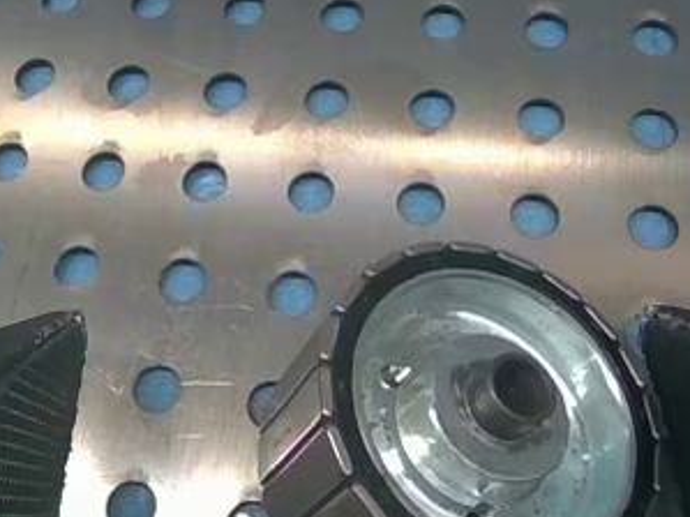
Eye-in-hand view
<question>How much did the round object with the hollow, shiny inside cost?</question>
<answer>I can't tell its cost from the photo.</answer>
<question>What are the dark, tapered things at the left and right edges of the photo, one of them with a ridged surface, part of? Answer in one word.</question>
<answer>Gripper</answer>
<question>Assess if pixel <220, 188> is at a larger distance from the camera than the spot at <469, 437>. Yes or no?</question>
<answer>Yes</answer>
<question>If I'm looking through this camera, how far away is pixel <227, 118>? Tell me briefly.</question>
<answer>Approximately 139 mm.</answer>
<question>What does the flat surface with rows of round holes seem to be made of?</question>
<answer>Bare metal</answer>
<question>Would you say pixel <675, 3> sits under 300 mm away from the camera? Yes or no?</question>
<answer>Yes</answer>
